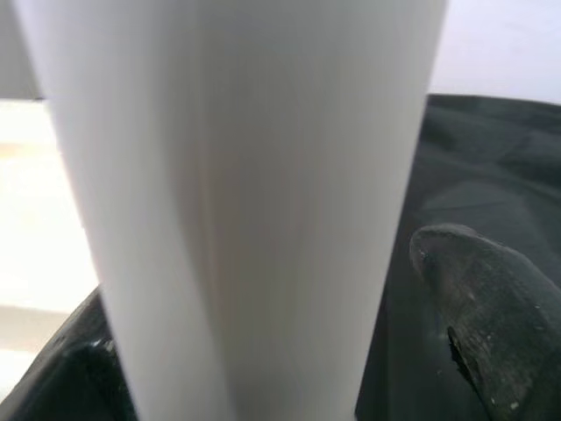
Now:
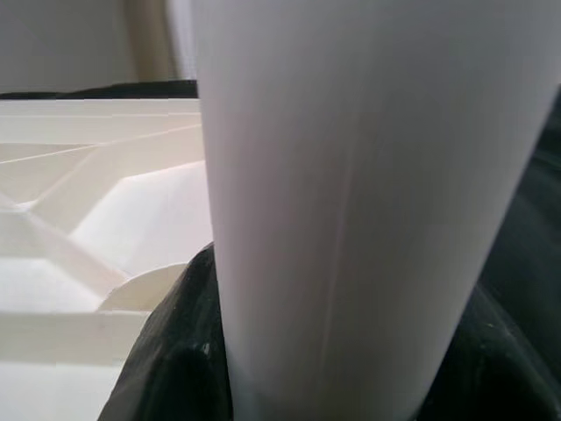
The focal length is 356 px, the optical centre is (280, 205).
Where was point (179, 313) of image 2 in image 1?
on the gripper
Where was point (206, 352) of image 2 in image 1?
on the gripper
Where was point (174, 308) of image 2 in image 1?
on the gripper
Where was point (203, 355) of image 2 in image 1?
on the gripper
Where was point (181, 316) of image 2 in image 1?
on the gripper
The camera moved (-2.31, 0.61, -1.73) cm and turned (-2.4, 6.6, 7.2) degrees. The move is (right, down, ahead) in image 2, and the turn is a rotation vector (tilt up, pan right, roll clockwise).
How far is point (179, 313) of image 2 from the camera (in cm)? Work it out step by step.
Same point in image 1: it moves with the camera, so can't triangulate
Depth by eye ~ 6.0 cm
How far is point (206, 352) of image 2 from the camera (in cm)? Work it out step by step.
Same point in image 1: it moves with the camera, so can't triangulate
Depth by eye ~ 5.7 cm
